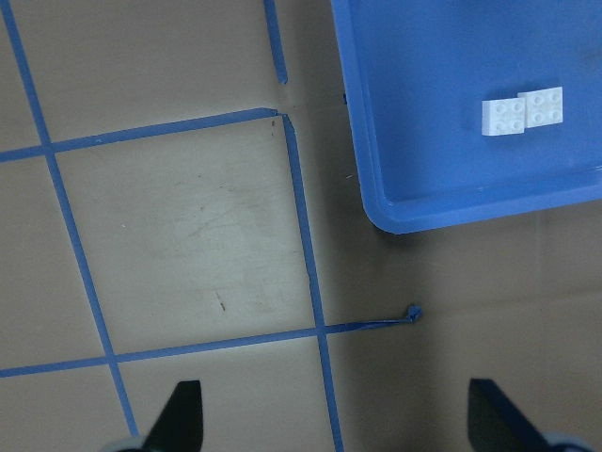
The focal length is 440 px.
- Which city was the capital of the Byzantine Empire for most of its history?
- Constantinople
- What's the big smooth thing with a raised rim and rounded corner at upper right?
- a blue plastic tray
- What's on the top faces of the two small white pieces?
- They have small raised round studs or dots.
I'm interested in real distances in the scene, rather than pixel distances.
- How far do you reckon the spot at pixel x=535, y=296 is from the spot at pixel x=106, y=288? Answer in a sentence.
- They're about 18.2 inches apart.
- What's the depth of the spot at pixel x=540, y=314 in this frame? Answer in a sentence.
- I'd say 18.7 inches.
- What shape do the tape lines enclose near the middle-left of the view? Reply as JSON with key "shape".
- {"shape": "rectangle"}
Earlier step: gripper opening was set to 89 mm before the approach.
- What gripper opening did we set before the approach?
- 89 mm
